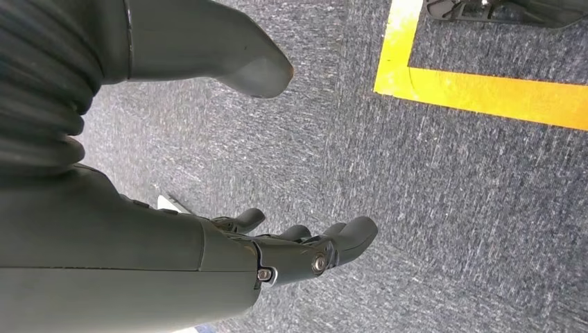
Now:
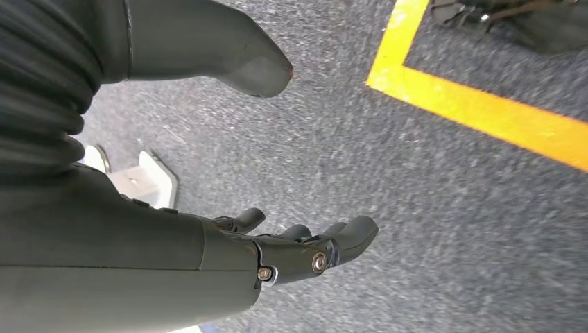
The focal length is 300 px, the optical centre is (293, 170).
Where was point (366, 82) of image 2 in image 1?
[373, 89]
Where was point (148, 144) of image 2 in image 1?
[164, 188]
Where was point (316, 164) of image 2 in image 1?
[335, 179]
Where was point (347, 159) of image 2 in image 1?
[366, 170]
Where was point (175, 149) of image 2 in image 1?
[191, 188]
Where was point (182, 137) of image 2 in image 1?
[196, 175]
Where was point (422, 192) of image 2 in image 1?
[451, 190]
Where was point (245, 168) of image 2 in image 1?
[263, 195]
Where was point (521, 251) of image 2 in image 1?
[576, 237]
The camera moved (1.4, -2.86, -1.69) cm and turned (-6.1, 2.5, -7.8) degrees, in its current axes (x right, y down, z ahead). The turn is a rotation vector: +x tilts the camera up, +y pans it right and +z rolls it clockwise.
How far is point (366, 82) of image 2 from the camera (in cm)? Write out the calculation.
Match in image 1: (373, 89)
Lens distortion: small
With the camera's turn undone = (373, 89) rotated by (6.1, -2.5, 7.8) degrees = (374, 66)
Parallax in y = 66 − 82 = -16 px
Pixels from centre = 66 − 170 = -104 px
Depth = (focal length × move down − pixels from centre × move ahead) ÷ parallax = (300 × (-2.86) − (-104) × (-1.69)) ÷ (-16) = (-858 − 175.76) ÷ (-16) = -1033.76 ÷ (-16) = 64.6 cm
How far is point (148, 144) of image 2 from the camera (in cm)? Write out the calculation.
Match in image 1: (164, 188)
Lens distortion: small
With the camera's turn undone = (164, 188) rotated by (6.1, -2.5, 7.8) degrees = (149, 137)
Parallax in y = 137 − 144 = -7 px, too small to triangulate
Depth by eye ≈ 132.1 cm
